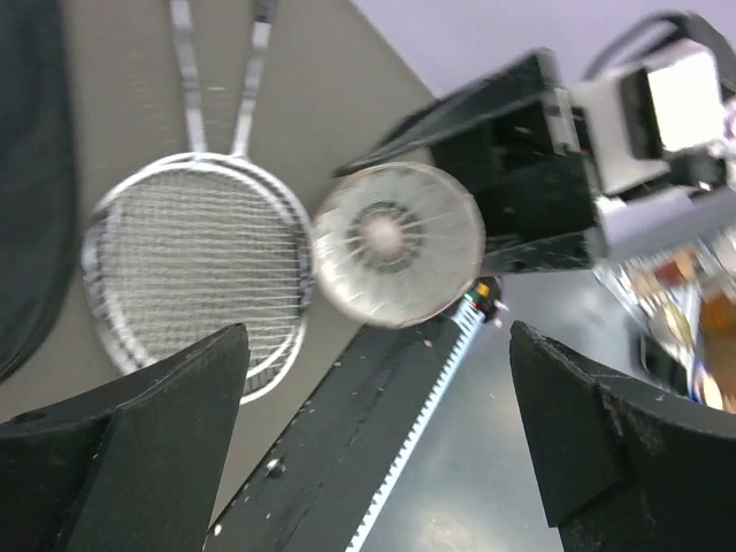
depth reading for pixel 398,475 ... 47.4cm.
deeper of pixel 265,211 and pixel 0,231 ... Pixel 265,211.
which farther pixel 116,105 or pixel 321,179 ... Pixel 321,179.
